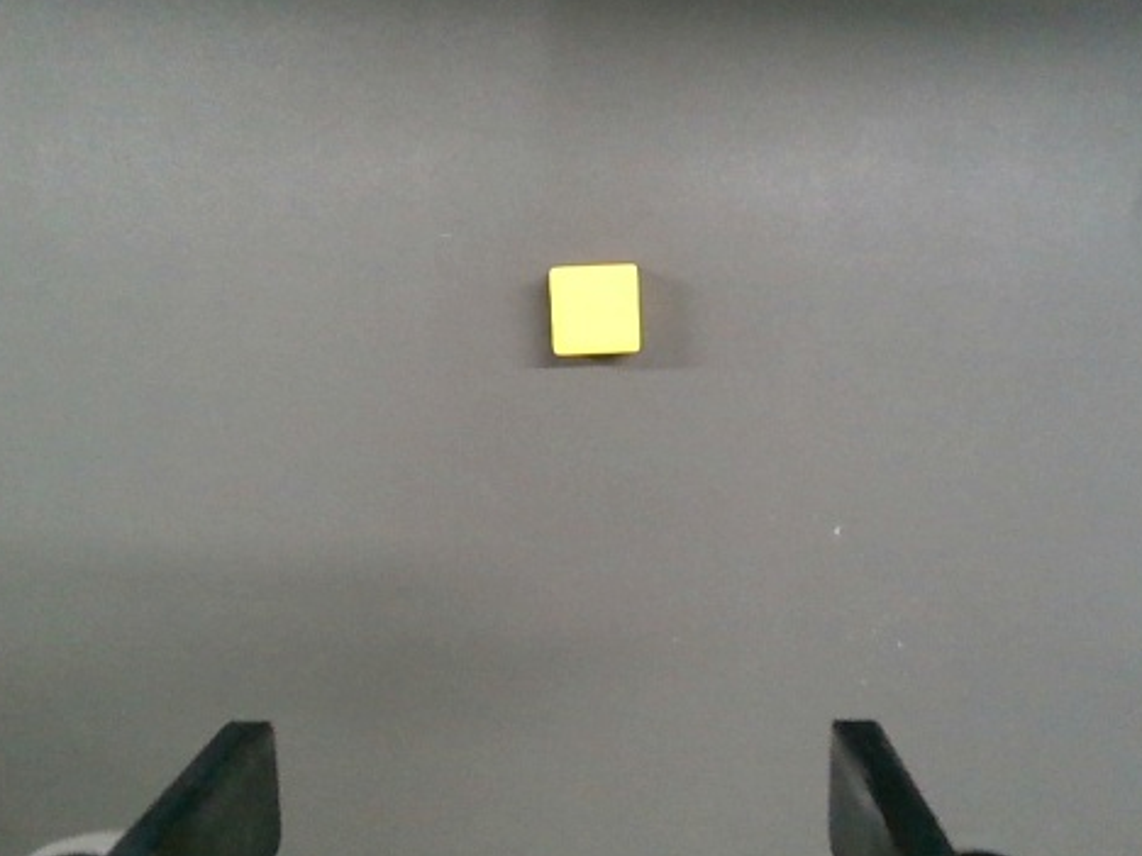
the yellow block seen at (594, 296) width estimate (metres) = 0.05
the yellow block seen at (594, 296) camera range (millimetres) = 540
